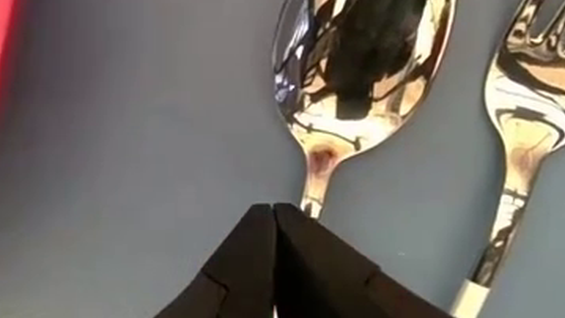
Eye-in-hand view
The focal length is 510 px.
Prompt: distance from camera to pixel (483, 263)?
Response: 119 mm

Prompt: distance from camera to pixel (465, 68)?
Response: 114 mm

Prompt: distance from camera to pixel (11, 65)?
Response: 116 mm

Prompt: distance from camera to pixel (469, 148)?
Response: 115 mm

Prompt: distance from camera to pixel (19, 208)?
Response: 120 mm

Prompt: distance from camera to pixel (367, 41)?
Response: 105 mm

